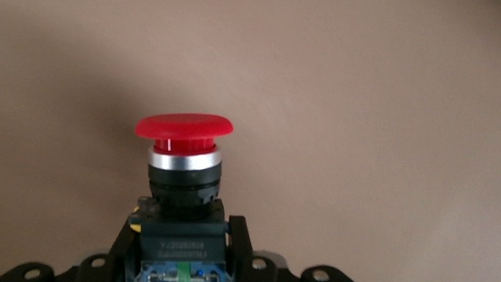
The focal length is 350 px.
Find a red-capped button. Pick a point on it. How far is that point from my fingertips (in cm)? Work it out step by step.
Where the fingertips would meet: pixel (189, 236), depth ≈ 16.4 cm
Red-capped button: pixel (180, 134), depth ≈ 13.7 cm
Forward = object depth − fingertip depth = 13.7 − 16.4 = -2.7 cm
Right of the fingertips ≈ -0.2 cm
Down from the fingertips ≈ -5.0 cm
Distance = √(forward² + right² + down²) = √((-2.7)² + (-0.2)² + (-5.0)²) = 5.7 cm
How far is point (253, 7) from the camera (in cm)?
32.5
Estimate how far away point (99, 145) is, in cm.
32.3
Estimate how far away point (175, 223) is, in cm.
13.9
